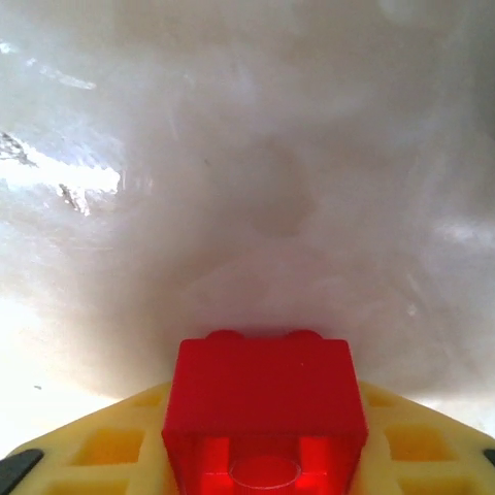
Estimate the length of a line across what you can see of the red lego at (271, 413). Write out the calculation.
Physical span ≈ 3.1 cm
Edges: (167, 413), (363, 413)
Apparent span = 363 - 167 = 196 px
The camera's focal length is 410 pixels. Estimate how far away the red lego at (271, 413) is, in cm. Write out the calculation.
Distance from the camera = focal length · physical span / apparent span = 410 · 3.1 / 196 = 6.5 cm
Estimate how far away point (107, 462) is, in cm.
6.6
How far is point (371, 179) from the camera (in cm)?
6.4
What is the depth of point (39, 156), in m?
0.061
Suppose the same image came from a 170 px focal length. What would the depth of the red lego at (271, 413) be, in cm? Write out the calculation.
Distance from the camera = focal length · physical span / apparent span = 170 · 3.1 / 196 = 2.7 cm
